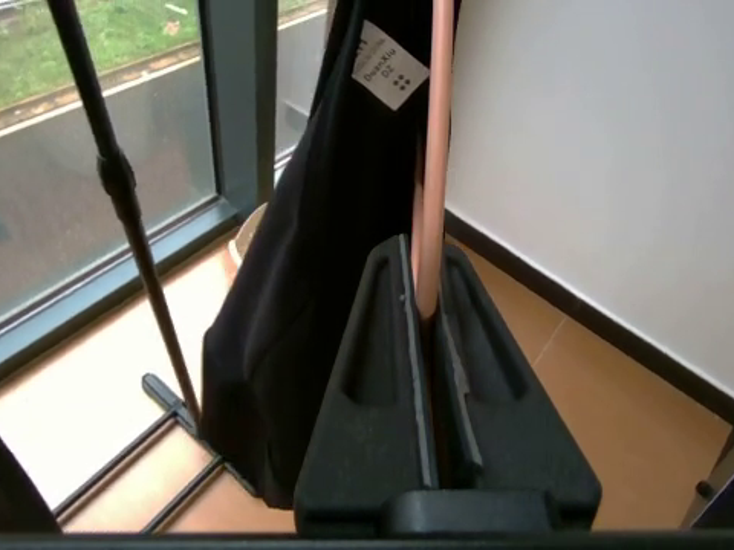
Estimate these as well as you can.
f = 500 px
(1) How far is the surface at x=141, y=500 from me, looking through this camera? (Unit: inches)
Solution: 41.9 in
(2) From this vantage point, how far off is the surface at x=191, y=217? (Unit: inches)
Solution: 59.1 in
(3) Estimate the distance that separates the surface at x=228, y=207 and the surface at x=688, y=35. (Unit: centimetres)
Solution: 123.4 cm
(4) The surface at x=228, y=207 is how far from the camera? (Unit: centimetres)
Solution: 154.2 cm
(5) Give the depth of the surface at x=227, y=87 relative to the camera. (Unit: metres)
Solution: 1.205 m
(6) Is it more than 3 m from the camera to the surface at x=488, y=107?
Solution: No
